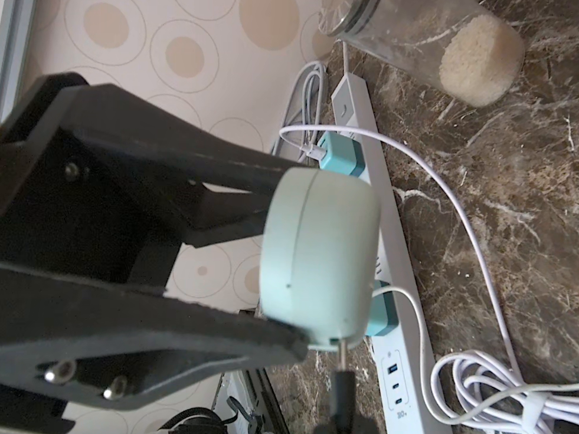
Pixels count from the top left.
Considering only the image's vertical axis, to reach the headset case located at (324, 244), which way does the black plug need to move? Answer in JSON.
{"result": "up"}
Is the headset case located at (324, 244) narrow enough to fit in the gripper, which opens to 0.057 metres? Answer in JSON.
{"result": true}
